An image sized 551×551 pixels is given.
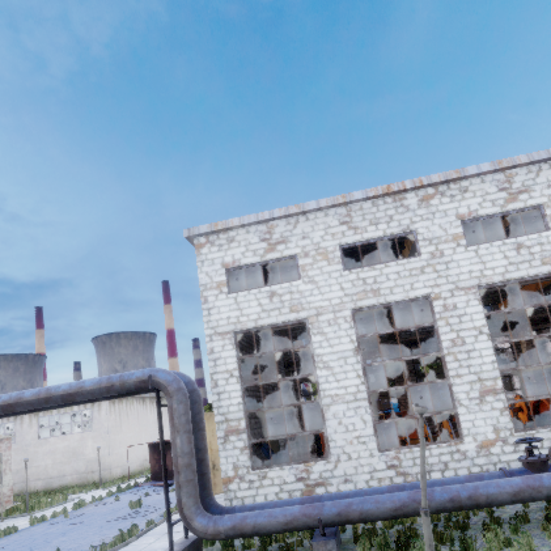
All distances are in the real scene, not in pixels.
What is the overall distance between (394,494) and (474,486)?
184 centimetres

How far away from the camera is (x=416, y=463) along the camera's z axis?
13241 mm

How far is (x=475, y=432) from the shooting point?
13.2 m

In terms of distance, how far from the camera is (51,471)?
37025mm

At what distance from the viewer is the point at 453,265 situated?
49.5 feet

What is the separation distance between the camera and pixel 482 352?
13968 millimetres

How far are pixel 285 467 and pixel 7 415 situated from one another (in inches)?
360

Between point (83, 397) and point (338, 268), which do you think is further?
point (338, 268)

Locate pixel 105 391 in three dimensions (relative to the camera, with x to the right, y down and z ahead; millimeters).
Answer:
(-4694, 3270, 11397)

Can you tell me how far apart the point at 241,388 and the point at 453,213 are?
33.3 ft

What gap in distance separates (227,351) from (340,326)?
172 inches

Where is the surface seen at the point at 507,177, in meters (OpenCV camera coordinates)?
(8.52, -3.50, 15.71)

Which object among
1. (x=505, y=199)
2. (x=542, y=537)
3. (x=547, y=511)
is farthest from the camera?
(x=505, y=199)

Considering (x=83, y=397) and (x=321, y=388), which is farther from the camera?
(x=321, y=388)

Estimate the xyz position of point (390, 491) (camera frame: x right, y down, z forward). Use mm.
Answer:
(3010, 5653, 10204)

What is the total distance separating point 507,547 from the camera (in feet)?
26.8

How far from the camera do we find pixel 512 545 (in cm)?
835

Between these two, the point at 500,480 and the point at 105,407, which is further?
the point at 105,407

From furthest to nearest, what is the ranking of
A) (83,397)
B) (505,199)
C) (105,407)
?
1. (105,407)
2. (505,199)
3. (83,397)

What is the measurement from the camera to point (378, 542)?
928 cm

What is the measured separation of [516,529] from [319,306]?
355 inches

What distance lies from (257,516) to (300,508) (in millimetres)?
1094

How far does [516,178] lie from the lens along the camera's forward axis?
51.3ft
